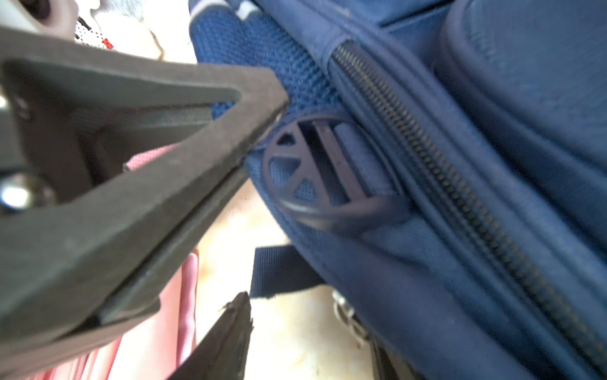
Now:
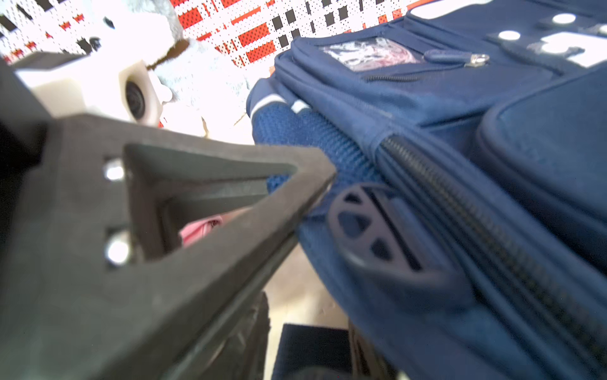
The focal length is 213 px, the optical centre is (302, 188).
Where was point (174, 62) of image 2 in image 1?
out of view
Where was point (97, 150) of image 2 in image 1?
out of view
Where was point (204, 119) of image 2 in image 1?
[154, 34]
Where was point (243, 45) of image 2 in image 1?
out of view
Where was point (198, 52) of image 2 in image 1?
out of view
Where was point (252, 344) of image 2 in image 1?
on the gripper
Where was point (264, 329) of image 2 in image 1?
on the gripper
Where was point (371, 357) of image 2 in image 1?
on the gripper
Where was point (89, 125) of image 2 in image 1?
out of view
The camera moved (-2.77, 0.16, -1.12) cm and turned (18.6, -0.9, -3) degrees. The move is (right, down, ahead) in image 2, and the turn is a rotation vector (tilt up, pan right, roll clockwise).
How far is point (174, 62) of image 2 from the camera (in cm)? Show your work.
Same point in image 1: out of view, so can't triangulate
Estimated depth ≈ 30.0 cm
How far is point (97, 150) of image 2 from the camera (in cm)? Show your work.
Same point in image 1: out of view, so can't triangulate
Estimated depth ≈ 5.8 cm
